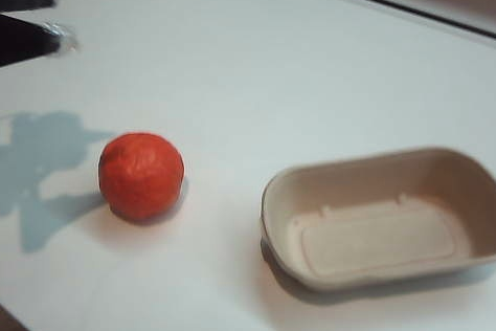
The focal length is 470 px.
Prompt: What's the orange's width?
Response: 2.7 inches

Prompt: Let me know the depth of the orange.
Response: 15.2 inches

